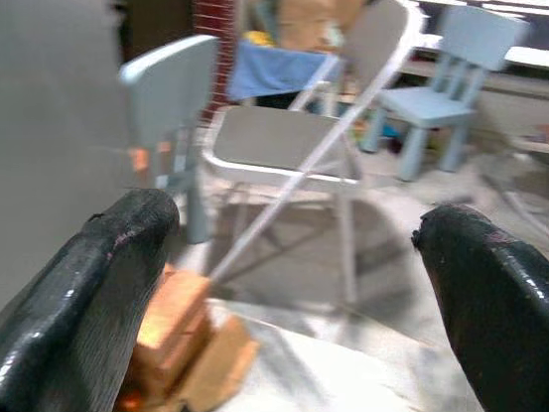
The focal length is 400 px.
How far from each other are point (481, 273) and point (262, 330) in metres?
0.942

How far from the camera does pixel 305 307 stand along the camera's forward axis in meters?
1.038

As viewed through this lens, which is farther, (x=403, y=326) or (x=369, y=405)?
(x=403, y=326)

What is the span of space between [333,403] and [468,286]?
0.871m

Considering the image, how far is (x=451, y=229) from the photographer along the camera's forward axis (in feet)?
0.292

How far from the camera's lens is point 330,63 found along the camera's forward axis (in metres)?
1.081

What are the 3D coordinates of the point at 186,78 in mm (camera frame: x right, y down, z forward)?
(-190, -274, 853)

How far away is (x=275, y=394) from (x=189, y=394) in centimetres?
19.0

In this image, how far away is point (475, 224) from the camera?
0.278 ft

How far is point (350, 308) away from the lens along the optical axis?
1.049 meters

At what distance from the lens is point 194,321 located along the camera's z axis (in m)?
0.830

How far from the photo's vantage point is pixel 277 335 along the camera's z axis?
96.6cm

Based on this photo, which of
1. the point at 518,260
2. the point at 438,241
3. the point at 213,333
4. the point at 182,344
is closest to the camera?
the point at 518,260

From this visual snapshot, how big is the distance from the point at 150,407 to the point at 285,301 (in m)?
0.403

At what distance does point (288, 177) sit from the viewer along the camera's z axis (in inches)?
33.70

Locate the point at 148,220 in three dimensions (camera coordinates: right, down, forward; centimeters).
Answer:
(-2.5, 0.3, 7.8)

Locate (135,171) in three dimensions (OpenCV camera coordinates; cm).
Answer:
(-23.3, -5.8, 66.3)

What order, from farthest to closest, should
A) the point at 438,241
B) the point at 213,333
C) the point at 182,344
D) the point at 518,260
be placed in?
the point at 213,333 > the point at 182,344 > the point at 438,241 > the point at 518,260

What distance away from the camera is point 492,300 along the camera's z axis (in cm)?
7.4

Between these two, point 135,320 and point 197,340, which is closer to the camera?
point 135,320

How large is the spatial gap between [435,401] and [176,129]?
32.15 inches

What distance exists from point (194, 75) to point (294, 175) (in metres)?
0.316

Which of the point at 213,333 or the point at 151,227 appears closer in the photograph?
the point at 151,227
